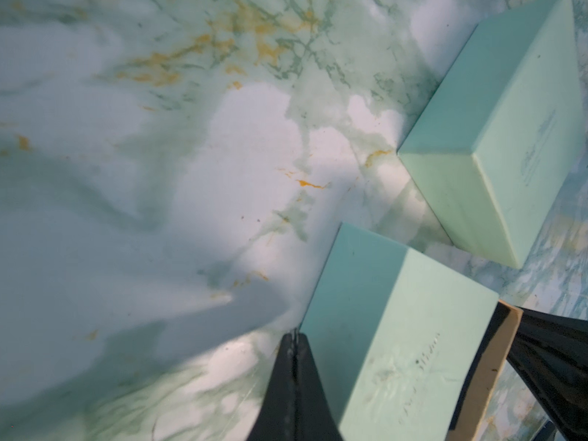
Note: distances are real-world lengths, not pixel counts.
<question>Could you work out the distance between point (435, 194) and point (168, 159)?</question>
<answer>~0.131 m.</answer>
<question>Distance of point (161, 133) from the lens?</question>
<answer>~0.075 m.</answer>
<question>Tell me if point (435, 194) is nearer to the camera than 0.2 m. (Y/N)</question>
<answer>Y.</answer>
<question>Compare the depth of point (420, 22) and point (64, 251). Which is farther?</question>
<answer>Point (420, 22).</answer>
<question>depth from camera for point (151, 307)</question>
<answer>~0.085 m.</answer>
